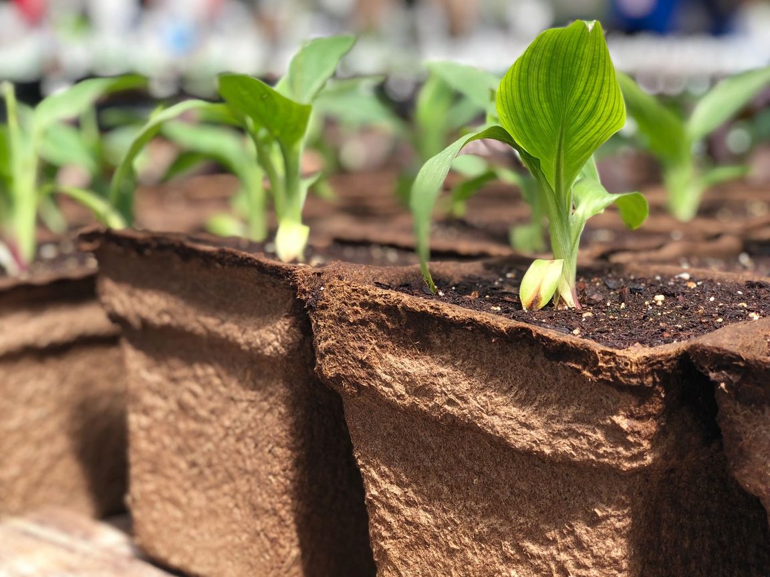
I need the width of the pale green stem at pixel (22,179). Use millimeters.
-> 8 mm.
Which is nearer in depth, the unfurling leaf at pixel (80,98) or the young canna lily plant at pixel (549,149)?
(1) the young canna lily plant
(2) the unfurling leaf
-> 1
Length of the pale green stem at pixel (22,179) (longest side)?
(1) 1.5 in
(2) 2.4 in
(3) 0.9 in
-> 2
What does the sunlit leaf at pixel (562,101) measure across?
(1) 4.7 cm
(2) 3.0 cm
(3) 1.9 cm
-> 2
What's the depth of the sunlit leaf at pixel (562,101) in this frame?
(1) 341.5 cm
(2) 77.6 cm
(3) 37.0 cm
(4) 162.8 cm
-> 3
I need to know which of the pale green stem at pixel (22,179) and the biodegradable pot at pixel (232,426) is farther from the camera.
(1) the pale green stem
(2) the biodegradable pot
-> 1
